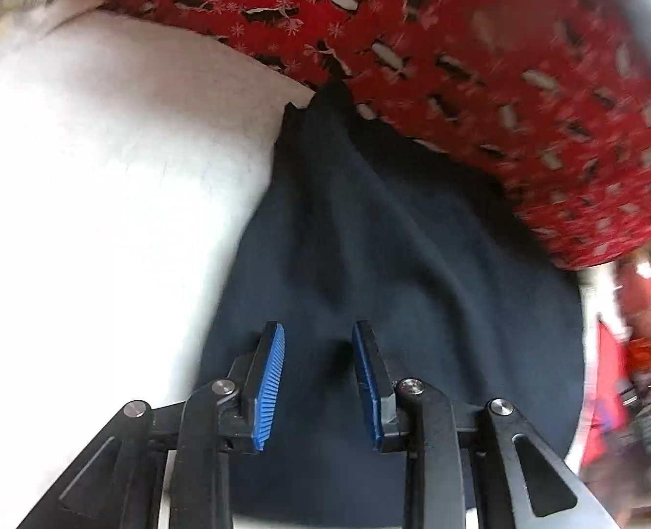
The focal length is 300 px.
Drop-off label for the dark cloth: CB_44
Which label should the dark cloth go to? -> CB_44
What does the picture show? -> A black two-fingered gripper with blue pads is over a dark cloth on a white surface, with red patterned fabric at the top.
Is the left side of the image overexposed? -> Yes, it's washed out
What is the Euclidean distance between the red patterned blanket at [479, 31] and point [378, 57]? -> Around 10.3cm
Which one is more in the foreground, point [409, 66] or the red patterned blanket at [479, 31]? -> The red patterned blanket at [479, 31]
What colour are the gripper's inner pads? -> Blue
What's the spatial distance between point [409, 66] and point [295, 130]? -> Around 13.0cm
